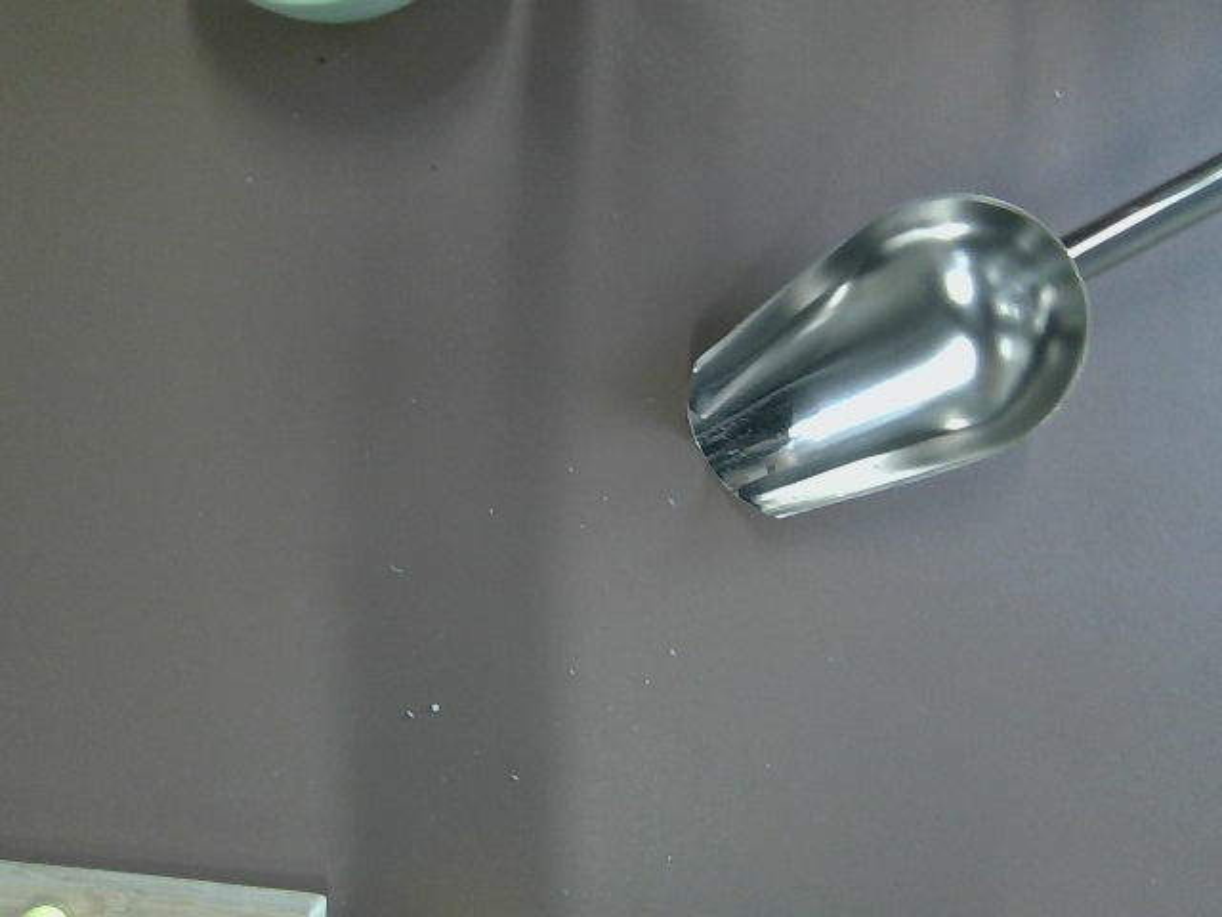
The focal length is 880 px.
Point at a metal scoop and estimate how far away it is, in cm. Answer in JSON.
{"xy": [888, 352], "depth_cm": 33.8}
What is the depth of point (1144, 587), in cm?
35.7
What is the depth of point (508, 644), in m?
0.370
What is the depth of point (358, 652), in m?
0.373
